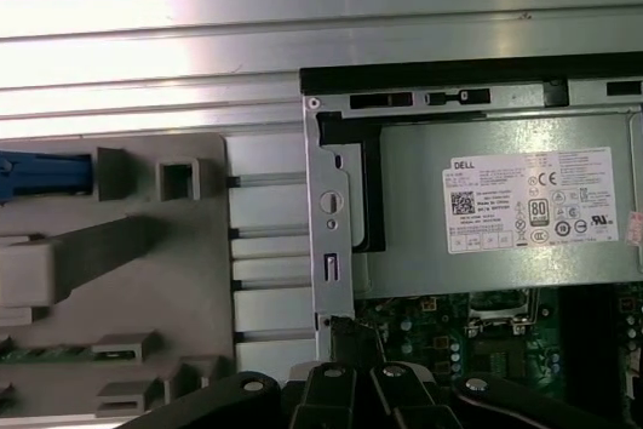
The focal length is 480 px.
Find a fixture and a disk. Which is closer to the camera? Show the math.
Fixture: pixel (182, 314), depth ~ 36.0 cm
Disk: pixel (15, 173), depth ~ 24.8 cm
Compare the depths: 24.8 < 36.0
Closer to the camera: disk
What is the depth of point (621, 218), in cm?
21.3
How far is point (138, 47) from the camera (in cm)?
37.2
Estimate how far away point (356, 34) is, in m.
0.37
